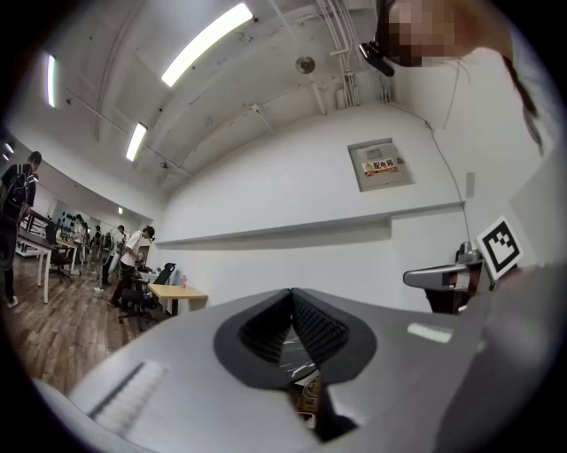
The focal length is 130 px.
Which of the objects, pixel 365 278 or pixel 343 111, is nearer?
pixel 365 278

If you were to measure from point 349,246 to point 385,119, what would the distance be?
1.44 m

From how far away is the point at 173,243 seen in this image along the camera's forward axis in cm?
237.0

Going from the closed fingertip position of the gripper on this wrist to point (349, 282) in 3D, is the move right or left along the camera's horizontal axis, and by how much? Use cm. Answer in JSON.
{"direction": "right", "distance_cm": 45.7}

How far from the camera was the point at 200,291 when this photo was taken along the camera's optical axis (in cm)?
153.6

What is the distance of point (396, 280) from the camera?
2.375ft

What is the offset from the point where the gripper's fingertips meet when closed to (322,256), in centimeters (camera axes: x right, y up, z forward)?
(28.9, -20.4, 93.0)

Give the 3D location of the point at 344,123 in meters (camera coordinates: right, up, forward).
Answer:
(0.665, 1.162, 1.243)

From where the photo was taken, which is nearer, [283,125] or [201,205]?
[283,125]

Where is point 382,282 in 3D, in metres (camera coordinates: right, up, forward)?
(0.676, -0.412, 0.776)

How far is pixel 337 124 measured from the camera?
1285 mm

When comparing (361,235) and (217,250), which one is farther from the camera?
(217,250)

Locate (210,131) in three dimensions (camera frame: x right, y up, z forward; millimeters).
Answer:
(-1368, 1687, 1931)

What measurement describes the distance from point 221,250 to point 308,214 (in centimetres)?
121.7

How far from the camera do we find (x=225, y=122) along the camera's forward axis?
169.3cm

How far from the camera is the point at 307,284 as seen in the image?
39.81 inches

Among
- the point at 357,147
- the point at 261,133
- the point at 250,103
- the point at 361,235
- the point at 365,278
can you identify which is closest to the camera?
the point at 365,278

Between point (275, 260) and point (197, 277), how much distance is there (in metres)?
1.36

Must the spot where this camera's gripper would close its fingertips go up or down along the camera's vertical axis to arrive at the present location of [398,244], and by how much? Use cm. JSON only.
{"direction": "down", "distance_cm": 8.1}

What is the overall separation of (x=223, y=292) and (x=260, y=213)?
1.01 metres

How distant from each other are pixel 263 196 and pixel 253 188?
0.752ft

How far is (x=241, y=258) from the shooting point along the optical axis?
140.6 cm

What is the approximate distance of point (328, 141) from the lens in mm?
1239

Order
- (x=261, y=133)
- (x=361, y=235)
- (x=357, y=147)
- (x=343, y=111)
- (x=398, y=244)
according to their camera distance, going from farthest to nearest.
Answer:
(x=261, y=133) → (x=343, y=111) → (x=357, y=147) → (x=361, y=235) → (x=398, y=244)

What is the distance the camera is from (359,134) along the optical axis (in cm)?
110.0

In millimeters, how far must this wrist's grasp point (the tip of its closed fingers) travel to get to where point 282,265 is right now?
1107

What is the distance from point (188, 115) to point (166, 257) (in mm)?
3008
